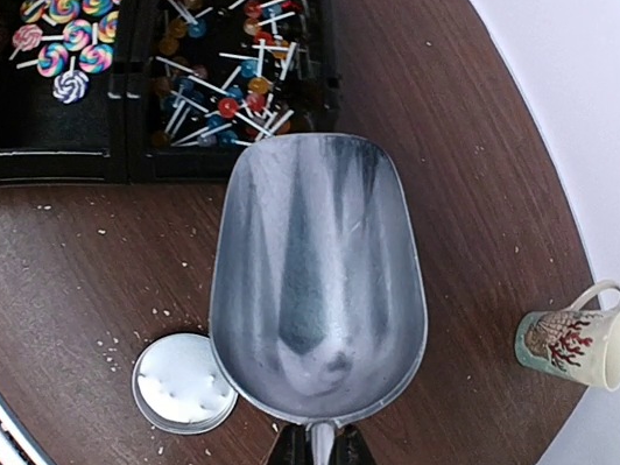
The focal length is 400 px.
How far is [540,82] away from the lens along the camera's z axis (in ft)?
1.56

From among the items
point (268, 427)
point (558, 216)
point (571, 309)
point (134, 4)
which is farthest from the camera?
point (558, 216)

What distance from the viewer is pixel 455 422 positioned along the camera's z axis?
1.331 ft

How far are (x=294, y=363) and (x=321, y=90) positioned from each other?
180 millimetres

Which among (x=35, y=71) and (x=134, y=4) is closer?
(x=134, y=4)

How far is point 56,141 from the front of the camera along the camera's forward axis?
242 millimetres

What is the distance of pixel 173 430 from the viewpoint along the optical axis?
0.28 meters

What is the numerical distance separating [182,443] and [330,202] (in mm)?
276

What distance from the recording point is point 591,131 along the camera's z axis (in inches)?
17.53

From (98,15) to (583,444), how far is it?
33.15 inches

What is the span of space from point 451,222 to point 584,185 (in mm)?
281

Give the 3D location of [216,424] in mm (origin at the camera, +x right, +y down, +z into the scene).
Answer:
(-78, 159, 295)

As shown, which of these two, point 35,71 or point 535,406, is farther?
point 535,406

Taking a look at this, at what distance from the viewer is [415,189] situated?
1.317 ft

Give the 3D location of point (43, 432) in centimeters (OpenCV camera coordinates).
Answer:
(-22.1, 16.6, 24.7)

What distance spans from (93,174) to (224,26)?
0.15 meters

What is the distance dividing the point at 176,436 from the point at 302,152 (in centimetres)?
27.8

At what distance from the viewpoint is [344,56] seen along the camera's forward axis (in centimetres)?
38.0

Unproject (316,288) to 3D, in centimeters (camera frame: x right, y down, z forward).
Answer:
(0.2, 1.7, 11.9)

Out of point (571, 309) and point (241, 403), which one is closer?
point (241, 403)

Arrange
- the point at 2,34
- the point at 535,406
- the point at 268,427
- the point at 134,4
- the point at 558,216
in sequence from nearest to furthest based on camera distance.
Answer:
the point at 134,4
the point at 2,34
the point at 268,427
the point at 535,406
the point at 558,216

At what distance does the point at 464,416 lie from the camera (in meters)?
0.41

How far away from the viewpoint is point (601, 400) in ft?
1.79
